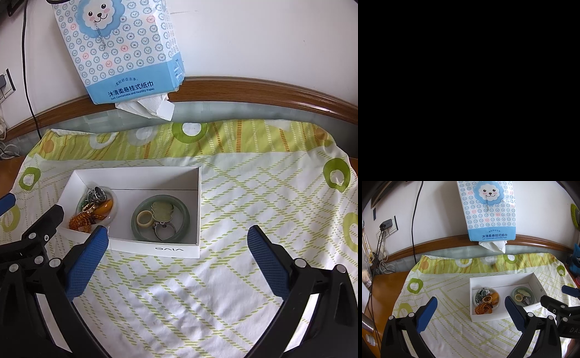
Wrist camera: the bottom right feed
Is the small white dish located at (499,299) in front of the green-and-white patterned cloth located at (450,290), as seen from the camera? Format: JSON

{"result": true}

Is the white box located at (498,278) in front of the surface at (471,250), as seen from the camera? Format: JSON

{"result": true}

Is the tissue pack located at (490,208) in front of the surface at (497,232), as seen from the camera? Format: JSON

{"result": true}

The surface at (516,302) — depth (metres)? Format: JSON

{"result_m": 0.173}

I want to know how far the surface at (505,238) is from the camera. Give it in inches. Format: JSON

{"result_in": 8.9}

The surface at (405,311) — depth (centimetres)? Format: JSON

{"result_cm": 15.6}

